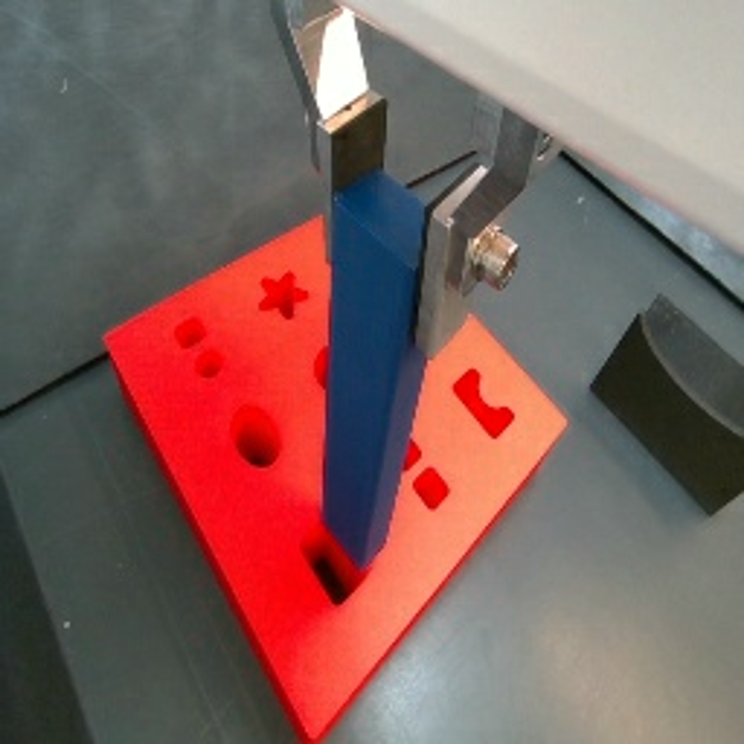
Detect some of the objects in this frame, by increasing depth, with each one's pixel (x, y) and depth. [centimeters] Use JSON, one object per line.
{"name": "red shape sorter board", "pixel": [222, 379], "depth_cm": 29.4}
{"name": "black curved block", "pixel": [666, 379], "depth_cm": 35.1}

